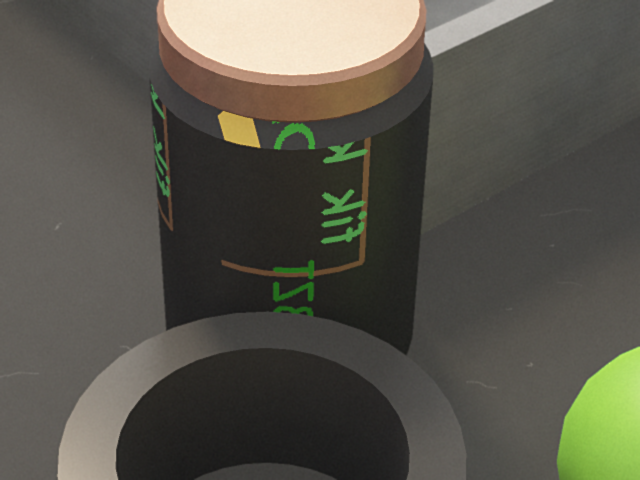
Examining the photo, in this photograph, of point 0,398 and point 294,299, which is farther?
point 0,398

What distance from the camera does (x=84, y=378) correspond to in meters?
0.48

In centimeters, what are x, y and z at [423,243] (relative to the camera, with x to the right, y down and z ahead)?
(3.6, 0.1, 53.2)

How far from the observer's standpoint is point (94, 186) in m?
0.55

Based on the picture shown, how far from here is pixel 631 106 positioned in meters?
0.58

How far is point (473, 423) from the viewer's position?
18.43 inches

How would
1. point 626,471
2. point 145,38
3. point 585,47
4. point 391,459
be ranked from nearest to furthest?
point 626,471 → point 391,459 → point 585,47 → point 145,38

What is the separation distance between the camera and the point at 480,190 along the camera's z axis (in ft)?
1.79

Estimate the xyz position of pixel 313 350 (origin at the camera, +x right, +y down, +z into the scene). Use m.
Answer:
(-0.002, 0.031, 0.423)

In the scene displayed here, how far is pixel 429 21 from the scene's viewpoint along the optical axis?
63.6cm

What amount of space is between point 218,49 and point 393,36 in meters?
0.05

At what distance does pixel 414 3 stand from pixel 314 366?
0.340 feet

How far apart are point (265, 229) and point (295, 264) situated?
15 mm

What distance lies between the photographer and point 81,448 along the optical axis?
39.4cm

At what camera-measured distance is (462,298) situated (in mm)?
511

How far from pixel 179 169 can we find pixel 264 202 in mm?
27

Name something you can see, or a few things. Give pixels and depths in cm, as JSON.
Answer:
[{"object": "jar", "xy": [292, 159], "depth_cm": 39.9}]

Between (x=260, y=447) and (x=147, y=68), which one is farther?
(x=147, y=68)
